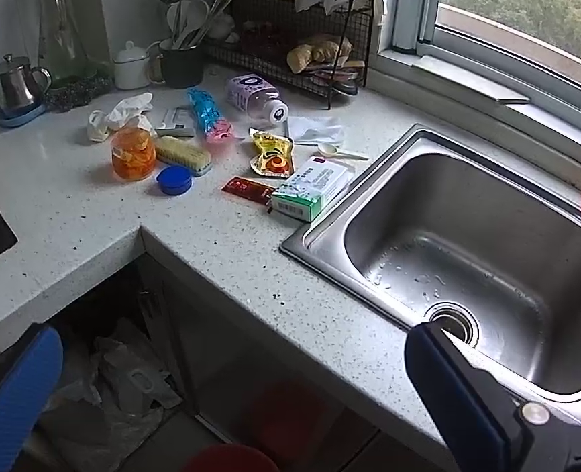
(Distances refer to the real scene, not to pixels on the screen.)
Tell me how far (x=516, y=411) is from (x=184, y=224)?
454 mm

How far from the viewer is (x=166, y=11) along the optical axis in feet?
2.515

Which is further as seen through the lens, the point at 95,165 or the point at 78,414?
the point at 78,414

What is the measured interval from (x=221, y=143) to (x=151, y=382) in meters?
0.584

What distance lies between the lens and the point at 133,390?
860 mm

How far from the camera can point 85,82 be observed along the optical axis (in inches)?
27.35

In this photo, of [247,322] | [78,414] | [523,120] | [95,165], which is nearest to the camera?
[247,322]

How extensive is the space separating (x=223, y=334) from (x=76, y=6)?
2.507ft

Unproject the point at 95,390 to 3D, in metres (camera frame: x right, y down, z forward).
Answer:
(-0.368, 0.309, 0.691)

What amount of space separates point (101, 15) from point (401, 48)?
62.3 centimetres

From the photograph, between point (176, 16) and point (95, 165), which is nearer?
point (95, 165)

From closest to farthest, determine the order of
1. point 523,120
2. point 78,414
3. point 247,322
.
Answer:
point 247,322 < point 523,120 < point 78,414

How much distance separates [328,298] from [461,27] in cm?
65.5

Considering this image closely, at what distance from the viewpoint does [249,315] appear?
0.410 meters

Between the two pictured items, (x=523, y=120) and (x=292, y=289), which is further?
(x=523, y=120)

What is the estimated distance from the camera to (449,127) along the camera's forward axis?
0.713 meters

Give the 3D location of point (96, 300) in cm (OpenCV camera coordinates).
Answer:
(-39.3, 13.8, 76.4)

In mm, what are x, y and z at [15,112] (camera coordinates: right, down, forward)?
(-517, -231, 621)

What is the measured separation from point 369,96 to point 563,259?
0.483 m

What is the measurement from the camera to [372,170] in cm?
59.1

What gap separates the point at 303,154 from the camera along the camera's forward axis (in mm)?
608

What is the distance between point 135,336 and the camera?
0.815 m

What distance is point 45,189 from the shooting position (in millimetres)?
511
